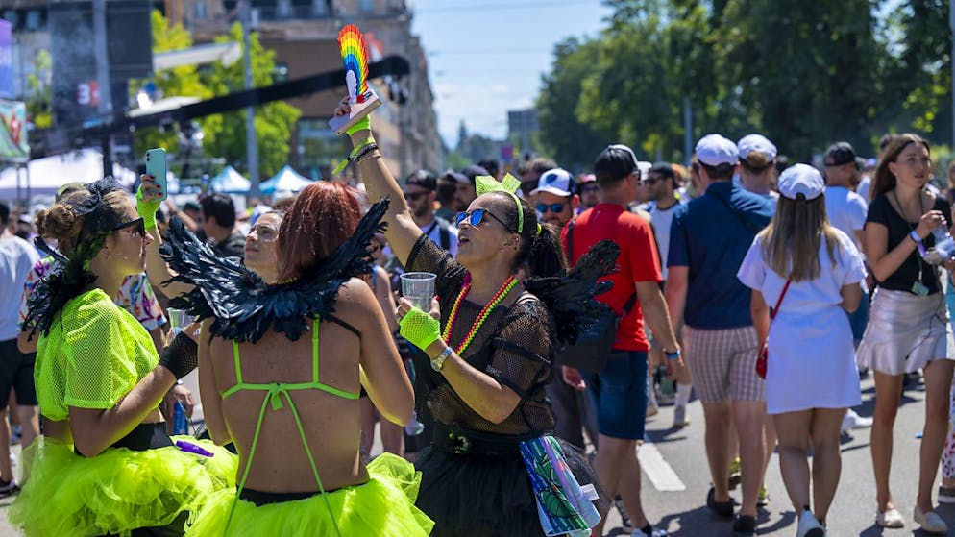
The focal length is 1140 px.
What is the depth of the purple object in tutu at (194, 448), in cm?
410.9
